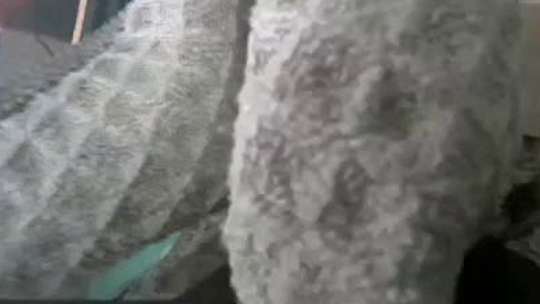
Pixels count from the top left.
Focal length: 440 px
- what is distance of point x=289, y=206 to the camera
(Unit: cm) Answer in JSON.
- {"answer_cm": 6.1}
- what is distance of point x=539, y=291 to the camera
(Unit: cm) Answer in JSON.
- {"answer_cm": 5.7}
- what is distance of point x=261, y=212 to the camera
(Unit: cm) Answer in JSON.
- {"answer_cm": 6.1}
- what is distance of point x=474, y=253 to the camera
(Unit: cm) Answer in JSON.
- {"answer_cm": 7.0}
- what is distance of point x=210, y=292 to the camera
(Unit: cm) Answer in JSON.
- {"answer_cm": 6.2}
